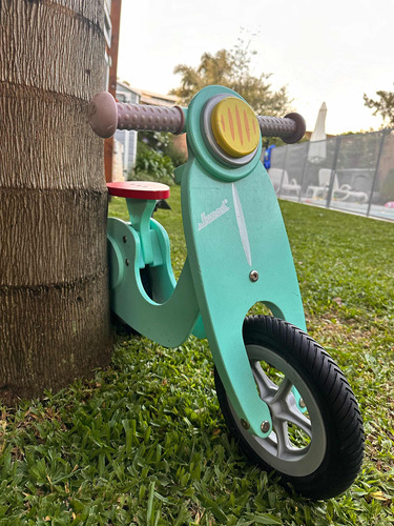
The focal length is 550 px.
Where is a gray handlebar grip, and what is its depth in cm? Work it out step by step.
Position in the image: (131, 117)
Endpoints: (88, 113), (184, 121)
Span in the image = √((184 - 88)² + (121 - 113)²) = 96 px
Actual span ≈ 12.9 cm
Depth = focal length × actual span / span in the image = 550 × 12.9 / 96 = 73.9 cm
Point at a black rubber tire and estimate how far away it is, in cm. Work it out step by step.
Position in the image: (323, 398)
Endpoints: (264, 316), (341, 490)
Span in the image = √((341 - 264)² + (490 - 316)²) = 190 px
Actual span ≈ 24.5 cm
Depth = focal length × actual span / span in the image = 550 × 24.5 / 190 = 70.9 cm
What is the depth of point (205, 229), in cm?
76.8
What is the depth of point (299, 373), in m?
0.721
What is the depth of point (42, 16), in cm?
78.0
